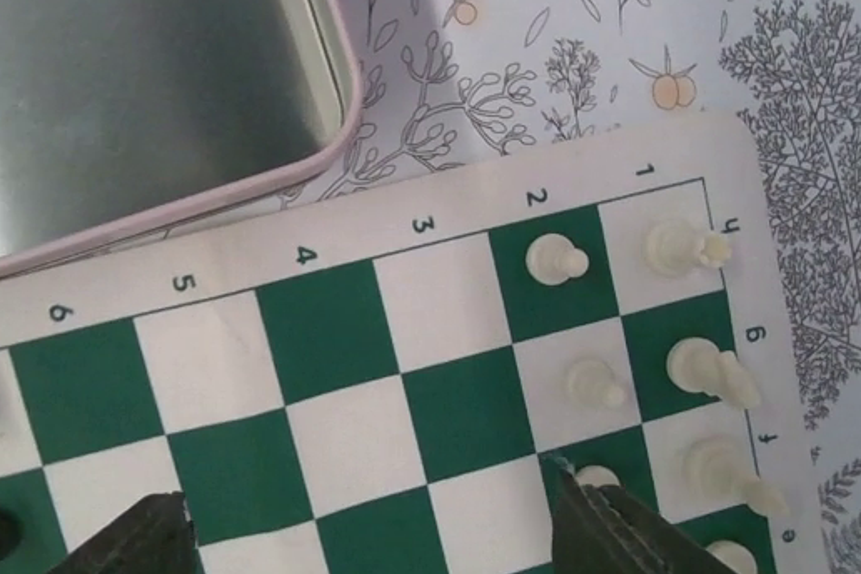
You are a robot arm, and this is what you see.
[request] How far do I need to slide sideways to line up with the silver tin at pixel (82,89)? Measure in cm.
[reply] The arm's lateral step to align the jaws with the silver tin at pixel (82,89) is 9.0 cm to the left.
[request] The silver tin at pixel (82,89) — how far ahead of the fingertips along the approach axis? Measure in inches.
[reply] In the gripper's forward direction, the gap from the tips to the silver tin at pixel (82,89) measures 5.3 in.
